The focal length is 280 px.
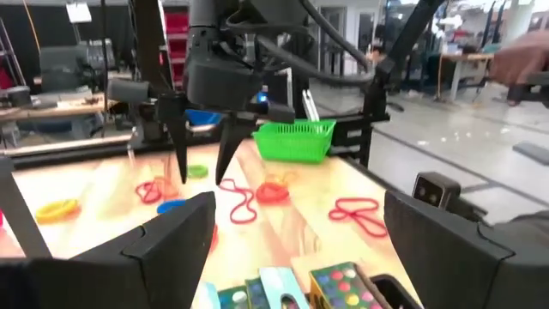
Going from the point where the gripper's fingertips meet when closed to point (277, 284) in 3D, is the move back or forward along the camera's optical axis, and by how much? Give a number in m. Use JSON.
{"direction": "forward", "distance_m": 0.033}

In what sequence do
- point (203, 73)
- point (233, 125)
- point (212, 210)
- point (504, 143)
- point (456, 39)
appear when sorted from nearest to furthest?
point (212, 210), point (203, 73), point (233, 125), point (504, 143), point (456, 39)

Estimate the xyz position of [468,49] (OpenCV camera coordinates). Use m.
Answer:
(3.239, -1.815, 4.635)

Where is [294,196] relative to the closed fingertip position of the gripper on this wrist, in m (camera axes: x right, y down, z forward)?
(0.017, 0.042, 0.319)

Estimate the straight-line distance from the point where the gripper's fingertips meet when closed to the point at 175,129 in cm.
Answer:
20.0

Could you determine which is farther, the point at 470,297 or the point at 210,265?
the point at 210,265

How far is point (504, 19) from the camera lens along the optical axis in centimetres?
436.1

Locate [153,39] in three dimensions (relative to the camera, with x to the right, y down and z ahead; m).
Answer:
(-0.231, -0.220, 0.515)

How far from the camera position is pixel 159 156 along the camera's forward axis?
0.610 metres

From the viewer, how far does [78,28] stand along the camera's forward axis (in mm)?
3527

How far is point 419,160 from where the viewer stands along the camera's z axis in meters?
2.641

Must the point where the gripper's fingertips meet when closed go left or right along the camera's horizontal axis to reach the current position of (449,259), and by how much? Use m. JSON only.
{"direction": "right", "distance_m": 0.035}

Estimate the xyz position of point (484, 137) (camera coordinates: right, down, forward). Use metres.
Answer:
(2.368, -0.219, 3.139)

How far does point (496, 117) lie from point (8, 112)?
5160 mm

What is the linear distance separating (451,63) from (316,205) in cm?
546.4

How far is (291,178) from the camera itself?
1.594 feet

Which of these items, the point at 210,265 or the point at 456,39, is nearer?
the point at 210,265

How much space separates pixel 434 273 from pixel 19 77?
15.375 feet

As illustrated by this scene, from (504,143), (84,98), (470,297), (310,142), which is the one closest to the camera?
(470,297)

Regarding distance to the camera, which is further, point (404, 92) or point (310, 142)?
point (404, 92)

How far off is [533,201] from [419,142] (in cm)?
126.2

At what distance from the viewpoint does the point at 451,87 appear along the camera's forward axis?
479.9cm

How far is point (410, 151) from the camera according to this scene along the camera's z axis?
2.858 meters

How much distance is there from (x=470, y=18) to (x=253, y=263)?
5.889 m

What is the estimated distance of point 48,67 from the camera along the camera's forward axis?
2.314 meters

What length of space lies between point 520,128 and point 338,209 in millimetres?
4224

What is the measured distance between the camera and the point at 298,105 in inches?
27.94
